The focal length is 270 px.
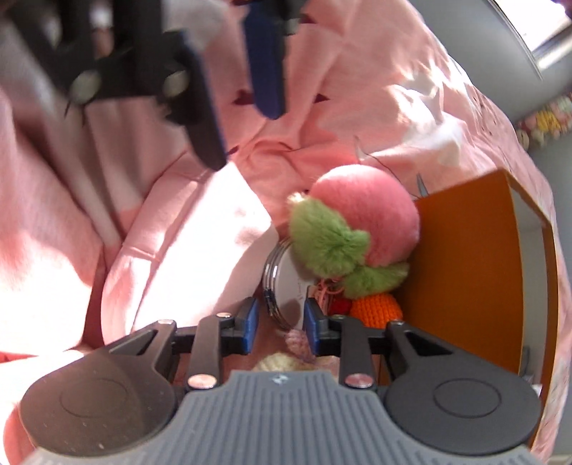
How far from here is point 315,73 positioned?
0.17m

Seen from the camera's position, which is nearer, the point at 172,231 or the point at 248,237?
the point at 172,231

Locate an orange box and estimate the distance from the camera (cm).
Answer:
(476, 265), 13.2 cm

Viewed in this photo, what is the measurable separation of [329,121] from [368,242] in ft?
0.35

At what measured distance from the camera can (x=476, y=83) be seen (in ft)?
3.40

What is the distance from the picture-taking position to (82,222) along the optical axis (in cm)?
9.4

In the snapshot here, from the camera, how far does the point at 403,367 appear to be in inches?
2.49

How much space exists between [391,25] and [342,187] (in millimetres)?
188

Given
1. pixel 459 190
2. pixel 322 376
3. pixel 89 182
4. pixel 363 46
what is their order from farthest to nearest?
1. pixel 363 46
2. pixel 459 190
3. pixel 89 182
4. pixel 322 376

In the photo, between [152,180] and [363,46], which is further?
[363,46]

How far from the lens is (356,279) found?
0.557 ft

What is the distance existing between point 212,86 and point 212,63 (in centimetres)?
1.2

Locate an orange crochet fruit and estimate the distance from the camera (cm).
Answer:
[375,309], 16.6 cm

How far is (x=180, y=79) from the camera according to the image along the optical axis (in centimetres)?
6.5

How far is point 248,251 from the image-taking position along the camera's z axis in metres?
0.16

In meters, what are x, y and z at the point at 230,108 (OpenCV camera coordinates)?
(-0.028, -0.071, 0.130)

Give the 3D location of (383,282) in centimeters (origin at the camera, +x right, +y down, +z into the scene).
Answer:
(6.8, 2.8, 17.0)

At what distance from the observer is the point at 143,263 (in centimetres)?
10.7

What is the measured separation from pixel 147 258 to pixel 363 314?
5.29 inches

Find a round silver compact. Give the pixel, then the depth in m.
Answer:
[286,286], 0.163 m
